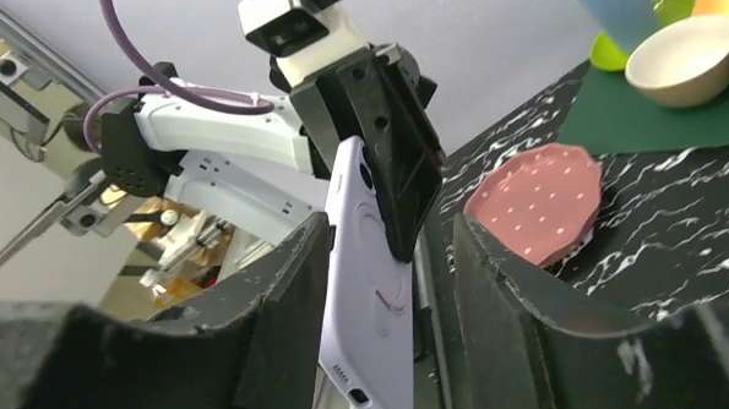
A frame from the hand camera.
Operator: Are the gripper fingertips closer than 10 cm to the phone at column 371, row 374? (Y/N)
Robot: Y
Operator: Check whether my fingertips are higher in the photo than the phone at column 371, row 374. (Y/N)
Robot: Y
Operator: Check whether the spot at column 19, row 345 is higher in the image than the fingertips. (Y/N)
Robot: N
